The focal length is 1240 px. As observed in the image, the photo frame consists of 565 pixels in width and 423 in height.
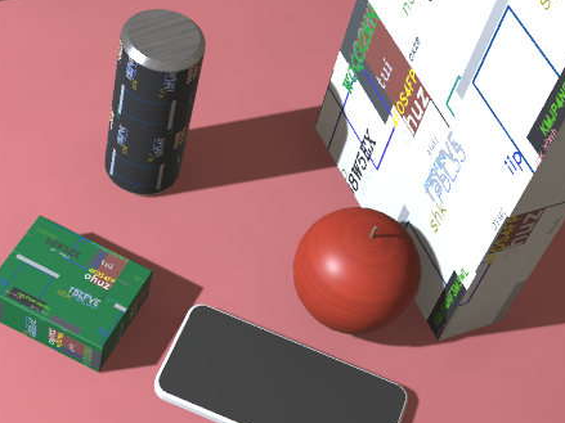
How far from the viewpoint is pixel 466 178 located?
2.470ft

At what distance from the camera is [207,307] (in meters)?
0.804

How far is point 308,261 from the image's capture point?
0.782 m

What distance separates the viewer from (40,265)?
77.2 cm

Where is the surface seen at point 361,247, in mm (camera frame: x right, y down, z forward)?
(49, 22, 772)

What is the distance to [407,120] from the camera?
800 millimetres

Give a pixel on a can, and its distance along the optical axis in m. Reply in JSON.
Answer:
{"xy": [153, 99], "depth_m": 0.775}

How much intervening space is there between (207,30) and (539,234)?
0.335m

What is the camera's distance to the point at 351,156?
34.75 inches

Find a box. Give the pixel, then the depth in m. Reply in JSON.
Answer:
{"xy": [497, 72], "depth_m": 0.698}

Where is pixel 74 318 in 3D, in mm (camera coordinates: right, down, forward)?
(-127, 65, 754)

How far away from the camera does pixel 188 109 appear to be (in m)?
0.802

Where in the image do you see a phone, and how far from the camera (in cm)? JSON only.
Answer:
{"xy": [283, 394], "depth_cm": 77.7}

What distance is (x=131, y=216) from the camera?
33.29 inches
